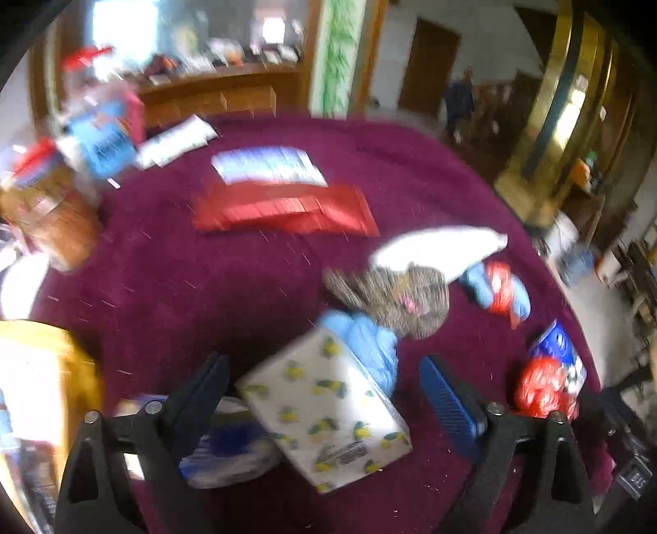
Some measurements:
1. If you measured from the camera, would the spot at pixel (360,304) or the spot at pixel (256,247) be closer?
The spot at pixel (360,304).
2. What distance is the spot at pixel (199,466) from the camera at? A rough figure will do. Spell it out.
Ninety-seven millimetres.
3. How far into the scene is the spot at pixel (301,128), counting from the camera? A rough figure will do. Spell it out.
Four hundred fifty-seven millimetres.
